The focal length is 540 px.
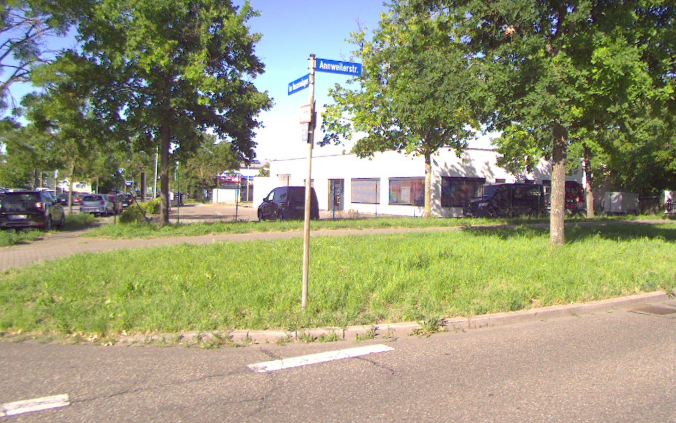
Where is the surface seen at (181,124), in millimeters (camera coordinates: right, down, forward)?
(-5026, -2684, 17044)

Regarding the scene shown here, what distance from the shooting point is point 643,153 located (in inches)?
1447

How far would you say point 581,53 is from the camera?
11112mm

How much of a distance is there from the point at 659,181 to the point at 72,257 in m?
43.5

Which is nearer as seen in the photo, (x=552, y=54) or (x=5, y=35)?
(x=552, y=54)

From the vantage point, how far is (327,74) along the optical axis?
20.7ft

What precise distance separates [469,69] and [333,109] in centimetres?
1216

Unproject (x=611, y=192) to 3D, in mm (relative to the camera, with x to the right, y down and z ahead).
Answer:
(20348, -1423, 40138)

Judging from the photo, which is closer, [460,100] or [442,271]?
[442,271]

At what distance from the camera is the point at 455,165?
35779mm

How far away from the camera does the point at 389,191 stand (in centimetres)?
3851

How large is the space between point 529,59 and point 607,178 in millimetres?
39317

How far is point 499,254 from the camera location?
9.95 m

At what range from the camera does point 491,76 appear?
11.0m

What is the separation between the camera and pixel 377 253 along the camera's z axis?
11.4 metres

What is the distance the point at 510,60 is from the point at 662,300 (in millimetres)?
5820

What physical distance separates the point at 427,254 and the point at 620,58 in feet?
16.4

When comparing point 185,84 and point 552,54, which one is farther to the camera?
point 185,84

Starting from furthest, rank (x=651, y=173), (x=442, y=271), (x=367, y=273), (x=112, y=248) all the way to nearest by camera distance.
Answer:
(x=651, y=173) > (x=112, y=248) > (x=367, y=273) > (x=442, y=271)

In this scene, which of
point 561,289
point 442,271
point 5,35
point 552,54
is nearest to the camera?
point 561,289

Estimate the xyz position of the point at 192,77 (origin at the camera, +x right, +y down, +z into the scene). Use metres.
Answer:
(-4.11, -3.64, 14.95)

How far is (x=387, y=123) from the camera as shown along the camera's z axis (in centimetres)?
2386

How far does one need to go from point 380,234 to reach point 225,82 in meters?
6.91
